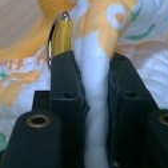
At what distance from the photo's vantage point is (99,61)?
0.304ft

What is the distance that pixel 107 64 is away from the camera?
94 millimetres

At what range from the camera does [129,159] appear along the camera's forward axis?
0.085 m

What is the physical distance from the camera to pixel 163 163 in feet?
0.213

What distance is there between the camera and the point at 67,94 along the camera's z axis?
8.0 centimetres

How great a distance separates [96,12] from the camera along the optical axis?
9.6 cm

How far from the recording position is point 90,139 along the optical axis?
0.292 ft

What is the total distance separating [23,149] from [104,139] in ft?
0.109

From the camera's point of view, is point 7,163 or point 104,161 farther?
point 104,161

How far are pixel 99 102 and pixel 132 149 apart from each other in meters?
0.017

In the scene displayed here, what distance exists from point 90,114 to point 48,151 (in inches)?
1.17

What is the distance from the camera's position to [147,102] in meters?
0.079

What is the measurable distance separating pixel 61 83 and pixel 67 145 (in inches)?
0.70

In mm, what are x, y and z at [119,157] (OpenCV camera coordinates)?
(10, 21, 85)

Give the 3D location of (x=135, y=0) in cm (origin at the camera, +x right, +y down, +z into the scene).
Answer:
(1.9, -3.1, 10.8)

